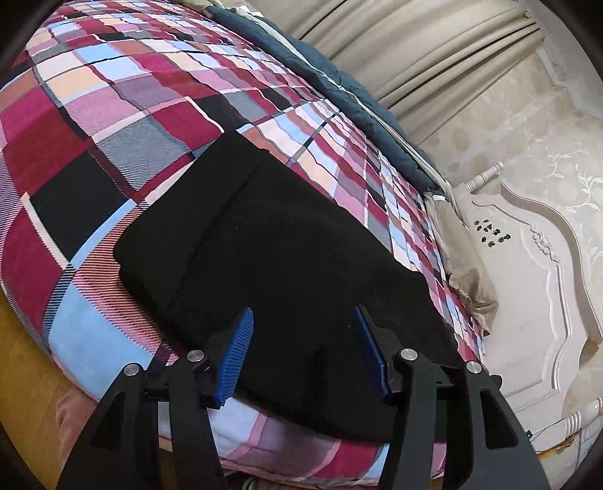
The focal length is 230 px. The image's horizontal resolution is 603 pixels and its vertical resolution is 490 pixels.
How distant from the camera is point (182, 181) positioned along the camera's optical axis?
0.13 metres

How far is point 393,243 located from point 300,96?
1.305ft

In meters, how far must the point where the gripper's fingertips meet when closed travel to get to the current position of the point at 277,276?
0.03

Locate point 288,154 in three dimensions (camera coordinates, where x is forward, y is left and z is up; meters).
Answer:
(0.259, 0.016, 0.116)

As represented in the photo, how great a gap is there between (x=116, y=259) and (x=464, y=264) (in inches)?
28.10

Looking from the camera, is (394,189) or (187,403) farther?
(394,189)

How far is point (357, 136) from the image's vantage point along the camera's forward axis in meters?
0.63

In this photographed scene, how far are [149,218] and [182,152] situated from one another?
0.07m

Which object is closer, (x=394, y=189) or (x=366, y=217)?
(x=366, y=217)

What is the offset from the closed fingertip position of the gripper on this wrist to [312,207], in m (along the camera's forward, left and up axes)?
(0.056, -0.009, 0.071)

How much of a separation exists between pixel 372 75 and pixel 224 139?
152.5cm

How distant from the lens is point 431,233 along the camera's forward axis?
2.232ft

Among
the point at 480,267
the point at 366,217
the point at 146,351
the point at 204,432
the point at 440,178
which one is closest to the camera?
the point at 204,432

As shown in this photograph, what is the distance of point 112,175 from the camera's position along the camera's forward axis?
0.333 ft

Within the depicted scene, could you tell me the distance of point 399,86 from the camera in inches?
43.79

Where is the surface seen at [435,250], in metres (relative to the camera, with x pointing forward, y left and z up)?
(0.609, -0.400, 0.004)

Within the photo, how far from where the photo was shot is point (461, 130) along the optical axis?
3.888ft

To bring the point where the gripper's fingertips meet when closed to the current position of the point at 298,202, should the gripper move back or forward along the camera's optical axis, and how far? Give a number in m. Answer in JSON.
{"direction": "forward", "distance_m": 0.049}

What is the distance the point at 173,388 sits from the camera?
0.06 metres

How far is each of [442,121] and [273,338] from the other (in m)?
1.77

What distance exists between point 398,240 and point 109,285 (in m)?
0.41

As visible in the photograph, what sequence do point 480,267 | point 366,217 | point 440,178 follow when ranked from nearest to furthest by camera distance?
point 366,217
point 480,267
point 440,178

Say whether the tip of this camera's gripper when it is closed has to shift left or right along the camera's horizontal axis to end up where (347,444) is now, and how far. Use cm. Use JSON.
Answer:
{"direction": "right", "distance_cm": 3.5}

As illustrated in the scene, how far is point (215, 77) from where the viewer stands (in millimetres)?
239

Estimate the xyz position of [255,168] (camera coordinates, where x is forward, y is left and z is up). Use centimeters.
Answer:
(16.8, 3.6, 6.4)

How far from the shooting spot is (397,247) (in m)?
0.37

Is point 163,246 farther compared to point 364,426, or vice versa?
point 364,426
